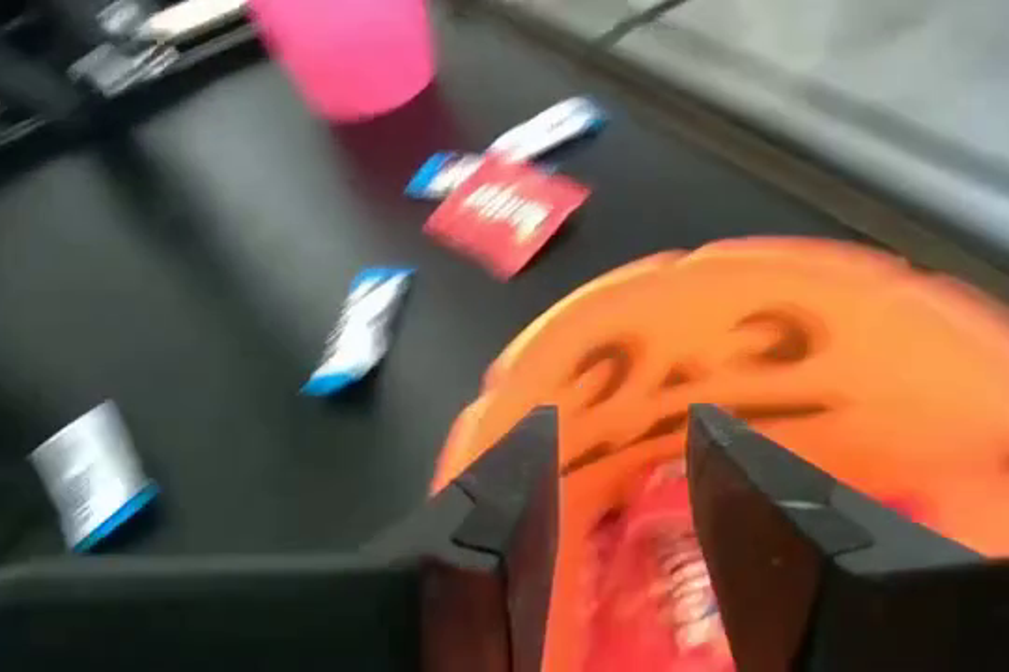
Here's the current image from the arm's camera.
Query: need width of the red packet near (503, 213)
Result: My estimate is 80mm.
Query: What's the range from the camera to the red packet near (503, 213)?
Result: The depth is 407mm.
